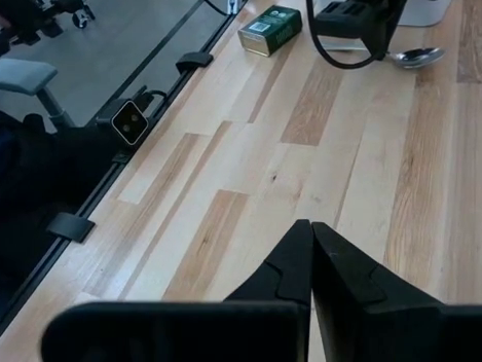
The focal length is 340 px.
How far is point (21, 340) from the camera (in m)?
0.299
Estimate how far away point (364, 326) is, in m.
0.057
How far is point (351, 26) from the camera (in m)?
0.317
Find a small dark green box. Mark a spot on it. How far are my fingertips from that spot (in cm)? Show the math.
Where the fingertips would meet: pixel (313, 236), depth: about 10.9 cm
Small dark green box: pixel (274, 27), depth: about 47.9 cm
Ahead = object depth - fingertip depth = 47.9 - 10.9 = 37.0 cm
Right of the fingertips: about -1.9 cm
Down from the fingertips: about -23.7 cm
Straight-line distance = sqrt(ahead^2 + right^2 + down^2) = sqrt(37.0^2 + (-1.9)^2 + (-23.7)^2) = 44.0 cm
